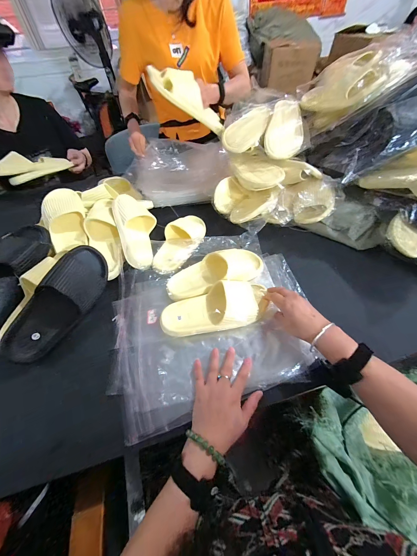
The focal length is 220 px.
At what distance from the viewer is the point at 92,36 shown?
1808 millimetres

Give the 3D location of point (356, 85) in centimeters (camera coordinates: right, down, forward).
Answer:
(34.9, -45.4, 52.7)

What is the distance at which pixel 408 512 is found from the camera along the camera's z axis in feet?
1.334

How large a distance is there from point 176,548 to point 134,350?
290 millimetres

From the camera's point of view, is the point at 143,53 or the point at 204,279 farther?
the point at 143,53

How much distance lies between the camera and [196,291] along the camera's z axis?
0.541 meters

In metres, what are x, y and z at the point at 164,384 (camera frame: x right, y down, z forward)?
(-0.085, 0.205, 0.431)

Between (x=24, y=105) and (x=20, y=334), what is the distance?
3.461 feet

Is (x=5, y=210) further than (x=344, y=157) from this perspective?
Yes

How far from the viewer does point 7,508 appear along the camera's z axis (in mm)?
464

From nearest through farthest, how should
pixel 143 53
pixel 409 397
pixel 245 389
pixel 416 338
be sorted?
pixel 409 397, pixel 245 389, pixel 416 338, pixel 143 53

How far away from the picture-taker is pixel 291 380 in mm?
428

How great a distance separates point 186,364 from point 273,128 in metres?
0.688

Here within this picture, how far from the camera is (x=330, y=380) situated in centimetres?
40.7

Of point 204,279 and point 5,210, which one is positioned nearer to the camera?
point 204,279

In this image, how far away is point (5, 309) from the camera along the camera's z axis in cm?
51.6

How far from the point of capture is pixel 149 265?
596 millimetres

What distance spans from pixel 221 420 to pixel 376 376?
24.8 cm

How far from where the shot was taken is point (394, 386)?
0.326m

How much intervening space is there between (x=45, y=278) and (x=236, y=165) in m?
0.587

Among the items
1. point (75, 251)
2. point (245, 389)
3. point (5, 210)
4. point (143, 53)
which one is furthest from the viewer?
point (5, 210)

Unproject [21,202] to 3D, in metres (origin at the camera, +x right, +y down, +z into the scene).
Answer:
(-0.763, -0.307, 0.913)

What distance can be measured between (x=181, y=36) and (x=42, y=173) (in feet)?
2.251
